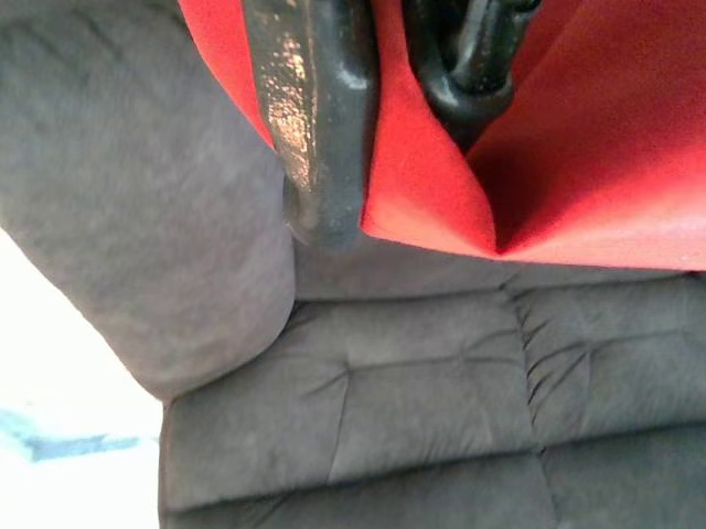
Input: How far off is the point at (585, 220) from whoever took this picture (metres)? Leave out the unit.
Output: 0.06
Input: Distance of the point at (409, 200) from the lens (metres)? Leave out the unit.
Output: 0.06
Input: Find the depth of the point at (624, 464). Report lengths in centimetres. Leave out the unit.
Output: 87
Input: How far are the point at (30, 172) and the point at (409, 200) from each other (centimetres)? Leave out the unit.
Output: 36
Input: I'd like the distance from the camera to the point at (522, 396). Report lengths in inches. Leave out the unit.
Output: 35
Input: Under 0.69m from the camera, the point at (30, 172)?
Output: Yes
